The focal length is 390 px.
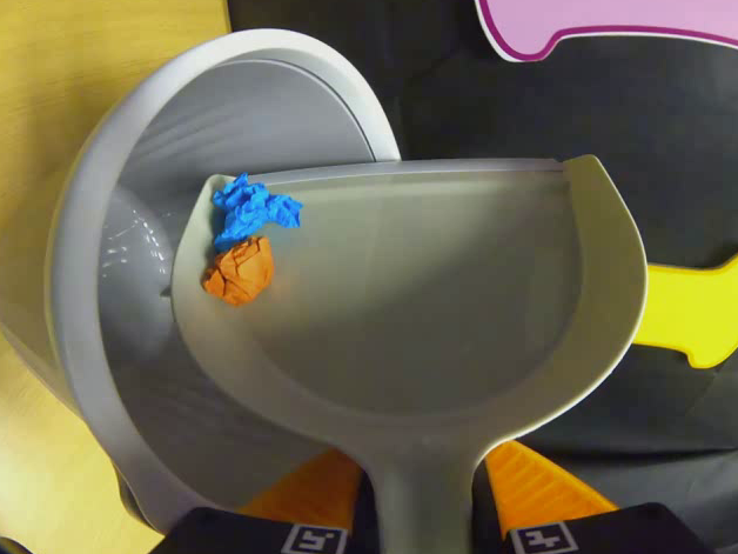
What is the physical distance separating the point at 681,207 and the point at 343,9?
1.190 feet

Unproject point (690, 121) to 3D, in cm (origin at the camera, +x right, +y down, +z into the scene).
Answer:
(24.4, -13.8, 18.7)

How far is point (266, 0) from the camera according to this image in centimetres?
27.8

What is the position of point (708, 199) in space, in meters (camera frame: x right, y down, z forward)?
(0.282, -0.074, 0.214)

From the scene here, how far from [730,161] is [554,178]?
0.201 m

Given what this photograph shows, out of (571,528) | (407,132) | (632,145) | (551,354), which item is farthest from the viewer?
(407,132)

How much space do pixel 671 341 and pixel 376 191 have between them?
357 mm

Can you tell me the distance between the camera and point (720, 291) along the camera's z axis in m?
0.242

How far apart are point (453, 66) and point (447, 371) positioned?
0.870 ft

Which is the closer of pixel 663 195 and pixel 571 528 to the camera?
pixel 571 528

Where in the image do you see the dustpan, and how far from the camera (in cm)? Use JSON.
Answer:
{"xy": [422, 304], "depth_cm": 15.9}

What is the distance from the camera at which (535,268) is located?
15.5cm

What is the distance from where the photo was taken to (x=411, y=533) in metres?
0.079

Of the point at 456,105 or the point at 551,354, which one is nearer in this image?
the point at 551,354

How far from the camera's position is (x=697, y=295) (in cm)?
25.8

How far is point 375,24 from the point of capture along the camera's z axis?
26.0cm

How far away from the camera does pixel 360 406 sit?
0.146 m

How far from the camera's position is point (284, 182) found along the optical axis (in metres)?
0.190

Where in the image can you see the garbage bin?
(140, 186)
